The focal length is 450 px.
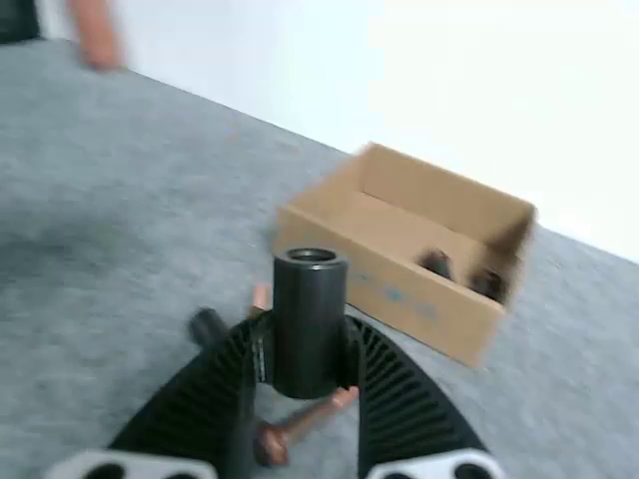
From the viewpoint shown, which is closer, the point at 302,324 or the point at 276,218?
the point at 302,324

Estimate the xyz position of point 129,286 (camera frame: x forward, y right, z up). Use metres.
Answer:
(0.285, -0.127, -0.030)

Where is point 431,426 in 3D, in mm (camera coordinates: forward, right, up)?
(82, 18, -34)

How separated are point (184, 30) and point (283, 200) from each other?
0.932ft

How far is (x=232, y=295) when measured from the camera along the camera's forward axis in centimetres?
29.3

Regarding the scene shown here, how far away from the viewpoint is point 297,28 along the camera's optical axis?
0.470m

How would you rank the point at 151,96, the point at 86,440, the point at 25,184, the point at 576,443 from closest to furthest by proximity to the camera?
the point at 86,440 → the point at 576,443 → the point at 25,184 → the point at 151,96

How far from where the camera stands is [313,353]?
0.343 feet

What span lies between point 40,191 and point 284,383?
333 mm

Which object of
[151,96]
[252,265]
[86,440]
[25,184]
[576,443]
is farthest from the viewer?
[151,96]

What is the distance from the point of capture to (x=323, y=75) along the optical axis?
1.575 feet

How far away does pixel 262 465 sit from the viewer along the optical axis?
208 mm

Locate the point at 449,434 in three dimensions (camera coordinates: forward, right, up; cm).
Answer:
(8.0, 2.1, -3.5)

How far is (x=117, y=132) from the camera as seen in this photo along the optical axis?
452 mm

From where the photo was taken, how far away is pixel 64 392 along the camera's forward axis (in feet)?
0.721

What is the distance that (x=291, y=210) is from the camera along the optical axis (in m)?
0.293

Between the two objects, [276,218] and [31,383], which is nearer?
[31,383]

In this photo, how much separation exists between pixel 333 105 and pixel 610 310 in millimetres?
326

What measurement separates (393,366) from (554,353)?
0.247 metres

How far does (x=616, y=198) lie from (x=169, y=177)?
1.308ft

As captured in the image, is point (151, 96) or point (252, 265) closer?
point (252, 265)

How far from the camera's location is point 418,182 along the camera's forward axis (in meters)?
0.400

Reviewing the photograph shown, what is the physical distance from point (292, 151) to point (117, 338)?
290 millimetres
